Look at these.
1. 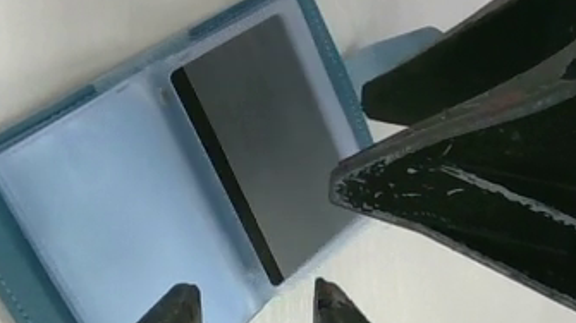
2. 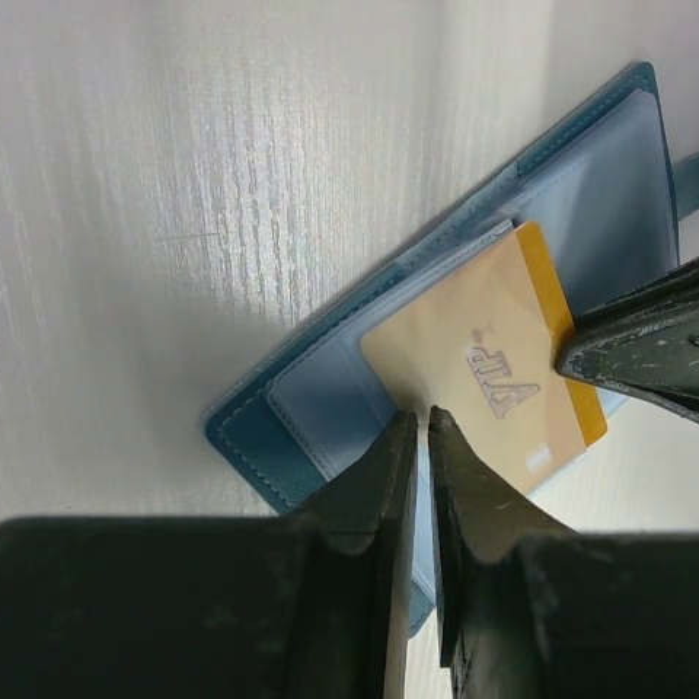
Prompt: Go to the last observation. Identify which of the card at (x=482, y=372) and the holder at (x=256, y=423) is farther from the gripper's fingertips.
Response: holder

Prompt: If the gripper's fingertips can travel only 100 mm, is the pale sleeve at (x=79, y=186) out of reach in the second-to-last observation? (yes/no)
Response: no

